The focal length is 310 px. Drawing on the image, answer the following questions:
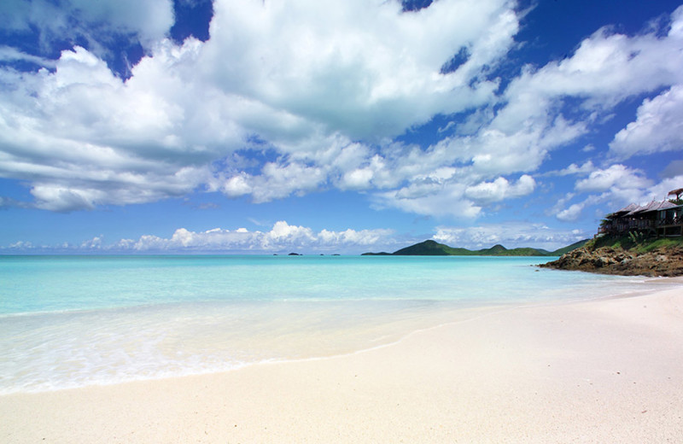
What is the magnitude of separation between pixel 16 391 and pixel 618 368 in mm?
10023

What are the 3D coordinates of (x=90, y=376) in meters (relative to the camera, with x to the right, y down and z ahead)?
(-4.51, 2.78, 5.55)

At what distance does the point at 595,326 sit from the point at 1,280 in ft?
132

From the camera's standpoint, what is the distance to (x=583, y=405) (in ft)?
13.2

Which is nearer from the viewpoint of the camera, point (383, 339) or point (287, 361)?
point (287, 361)

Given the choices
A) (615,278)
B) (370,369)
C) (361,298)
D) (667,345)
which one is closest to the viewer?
(370,369)

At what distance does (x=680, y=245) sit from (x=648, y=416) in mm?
45725

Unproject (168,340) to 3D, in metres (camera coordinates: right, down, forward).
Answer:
(-4.45, 3.04, 7.96)

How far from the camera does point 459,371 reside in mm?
5328

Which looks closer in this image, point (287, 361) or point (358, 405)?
point (358, 405)

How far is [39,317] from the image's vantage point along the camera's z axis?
11.2 metres

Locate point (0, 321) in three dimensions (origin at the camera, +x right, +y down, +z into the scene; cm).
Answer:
(-1169, 341, 1061)

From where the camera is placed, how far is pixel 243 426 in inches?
146

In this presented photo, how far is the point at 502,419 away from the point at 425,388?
3.84 ft

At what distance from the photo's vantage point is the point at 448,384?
4.79 meters

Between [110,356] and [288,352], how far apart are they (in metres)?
3.81

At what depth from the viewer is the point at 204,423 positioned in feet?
12.5

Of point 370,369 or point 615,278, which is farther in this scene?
point 615,278

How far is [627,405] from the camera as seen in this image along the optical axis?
4.00 m

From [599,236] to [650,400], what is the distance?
64583 mm

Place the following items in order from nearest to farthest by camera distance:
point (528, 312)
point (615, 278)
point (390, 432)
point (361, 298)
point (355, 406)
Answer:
point (390, 432) → point (355, 406) → point (528, 312) → point (361, 298) → point (615, 278)

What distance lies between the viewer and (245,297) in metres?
16.2

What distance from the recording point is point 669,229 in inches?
1633
